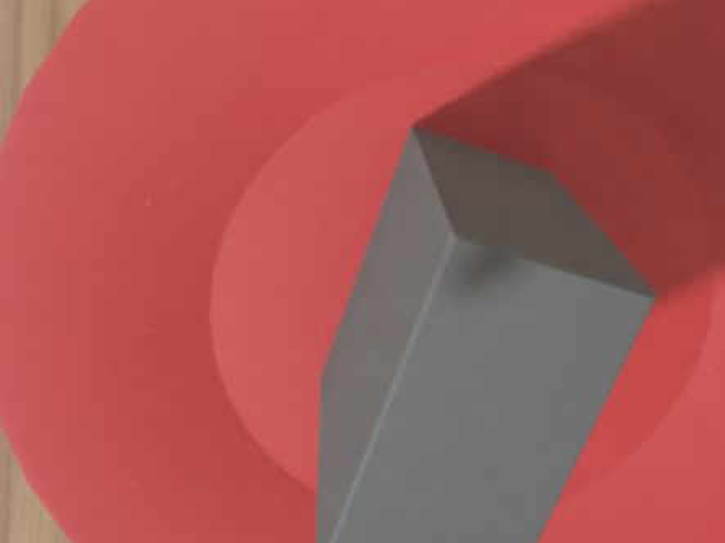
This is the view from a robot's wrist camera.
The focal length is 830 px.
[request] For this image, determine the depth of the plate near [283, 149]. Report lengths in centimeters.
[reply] 21
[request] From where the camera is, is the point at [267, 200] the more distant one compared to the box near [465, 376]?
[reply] yep
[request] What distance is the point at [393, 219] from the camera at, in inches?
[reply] 8
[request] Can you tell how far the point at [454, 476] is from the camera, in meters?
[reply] 0.16
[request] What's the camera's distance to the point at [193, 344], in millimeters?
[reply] 232
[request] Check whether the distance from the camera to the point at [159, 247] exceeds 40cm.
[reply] nope
